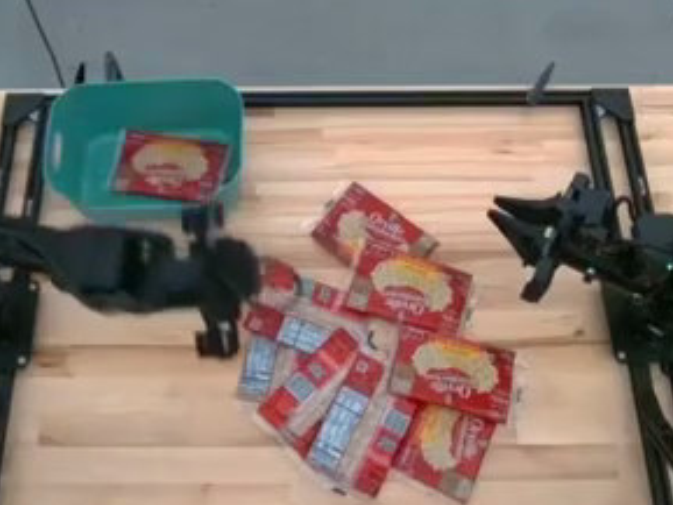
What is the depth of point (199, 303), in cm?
73.8
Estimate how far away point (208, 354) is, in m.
0.865
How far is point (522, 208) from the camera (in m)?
0.919
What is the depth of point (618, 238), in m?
0.869
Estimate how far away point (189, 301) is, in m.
0.741
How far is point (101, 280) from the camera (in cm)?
71.6
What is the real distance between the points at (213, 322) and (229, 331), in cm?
2.6
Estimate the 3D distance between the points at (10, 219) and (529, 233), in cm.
57.0
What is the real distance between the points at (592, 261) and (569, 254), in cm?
2.7
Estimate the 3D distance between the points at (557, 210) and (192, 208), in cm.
44.2
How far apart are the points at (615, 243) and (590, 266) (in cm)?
3.9
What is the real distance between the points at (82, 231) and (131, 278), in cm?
6.6
